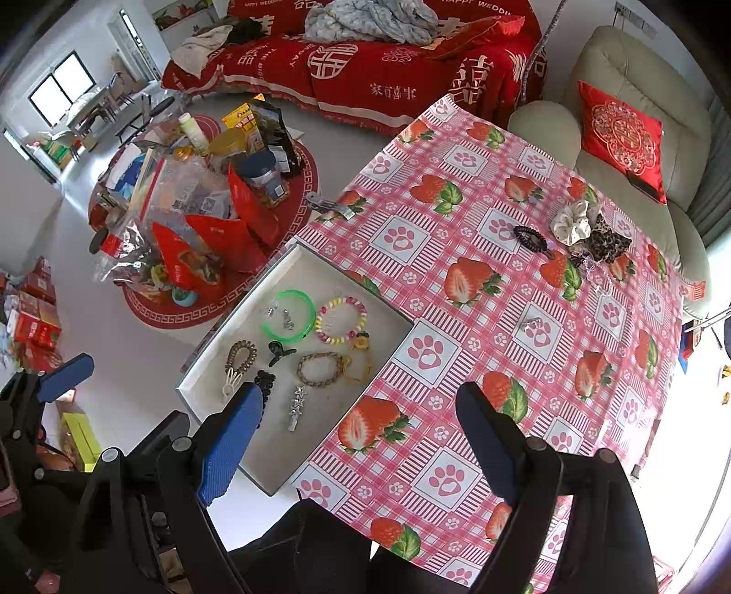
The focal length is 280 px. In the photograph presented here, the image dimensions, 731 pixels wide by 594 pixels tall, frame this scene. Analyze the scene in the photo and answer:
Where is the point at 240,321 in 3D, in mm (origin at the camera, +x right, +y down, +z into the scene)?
(-176, 14, 394)

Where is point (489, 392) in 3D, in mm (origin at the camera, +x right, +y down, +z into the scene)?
(175, 108, 338)

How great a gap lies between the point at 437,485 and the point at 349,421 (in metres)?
0.148

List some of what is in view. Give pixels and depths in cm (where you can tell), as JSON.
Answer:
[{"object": "black coil tie", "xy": [530, 238]}, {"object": "table", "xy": [462, 283], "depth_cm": 39.0}, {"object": "cream scrunchie", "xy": [571, 224], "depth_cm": 37.2}, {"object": "leopard scrunchie", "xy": [606, 242]}, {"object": "black beaded clip", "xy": [265, 382]}]

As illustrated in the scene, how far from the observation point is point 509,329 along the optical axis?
36.1 centimetres

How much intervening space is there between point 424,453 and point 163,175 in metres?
0.894

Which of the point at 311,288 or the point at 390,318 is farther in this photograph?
the point at 311,288

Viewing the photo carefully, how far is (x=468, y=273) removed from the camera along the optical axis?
1.293 feet

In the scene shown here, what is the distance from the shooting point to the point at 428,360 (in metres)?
0.361

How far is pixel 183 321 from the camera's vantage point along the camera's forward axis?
647 millimetres

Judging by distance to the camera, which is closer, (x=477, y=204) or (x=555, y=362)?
(x=555, y=362)

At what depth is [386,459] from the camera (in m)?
0.328

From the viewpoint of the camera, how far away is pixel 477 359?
0.354m

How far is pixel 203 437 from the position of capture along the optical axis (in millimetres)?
77

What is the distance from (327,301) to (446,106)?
0.543 m

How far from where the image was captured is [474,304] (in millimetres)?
378

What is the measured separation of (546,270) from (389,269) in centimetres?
26.3

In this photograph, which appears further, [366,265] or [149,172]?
[149,172]
